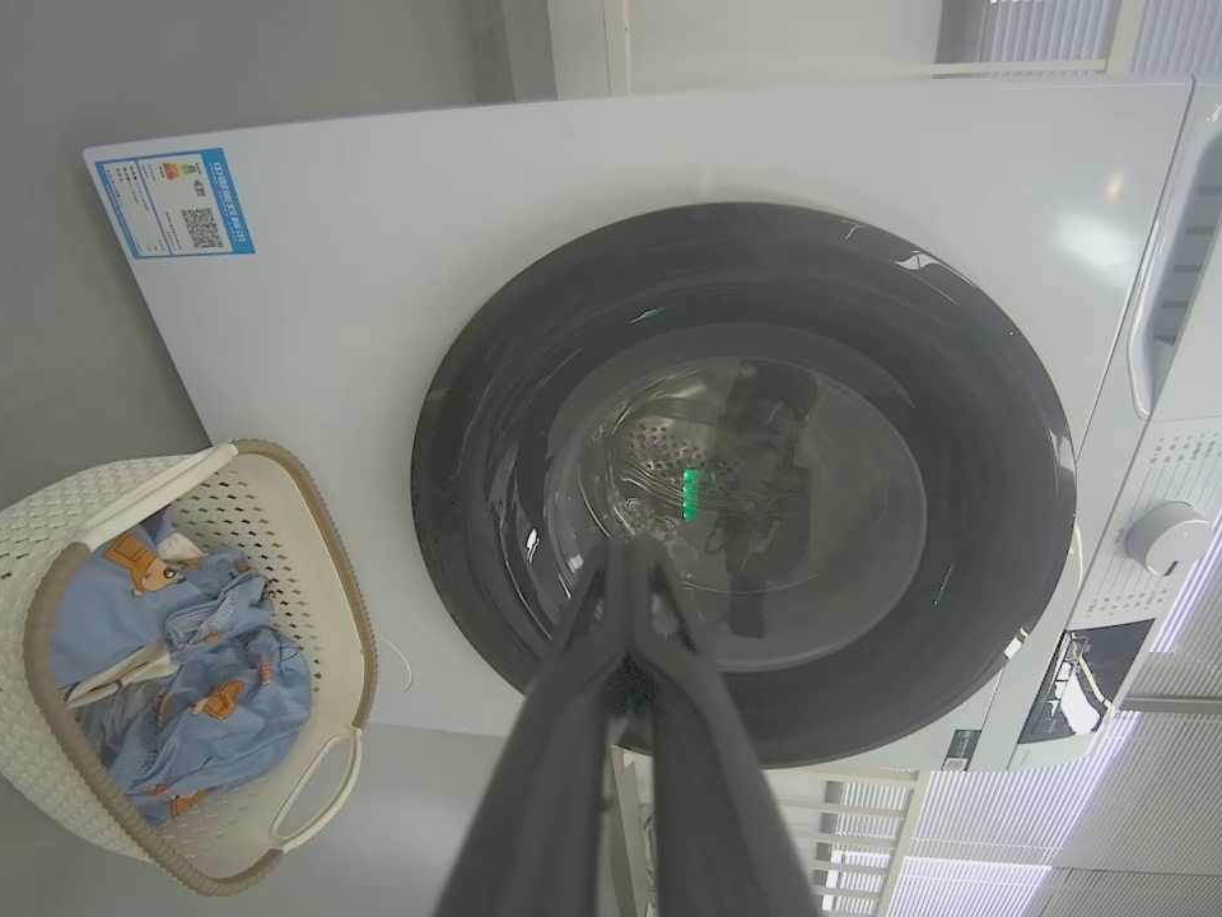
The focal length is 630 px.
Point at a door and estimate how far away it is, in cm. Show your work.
Pixel: (494, 422)
Endpoints: (435, 376), (1056, 568)
Size in the image = √((1056 − 435)² + (568 − 376)²) = 650 px
Real size ≈ 44.0 cm
Distance from the camera = focal length × real size / size in the image = 630 × 44.0 / 650 = 42.6 cm
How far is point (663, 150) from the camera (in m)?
0.36
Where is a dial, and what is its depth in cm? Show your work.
Pixel: (1161, 535)
Endpoints: (1143, 566), (1195, 510)
Size in the image = √((1195 − 1143)² + (566 − 510)²) = 76 px
Real size ≈ 5.1 cm
Distance from the camera = focal length × real size / size in the image = 630 × 5.1 / 76 = 42.3 cm
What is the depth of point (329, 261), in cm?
41.8
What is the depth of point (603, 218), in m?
0.38
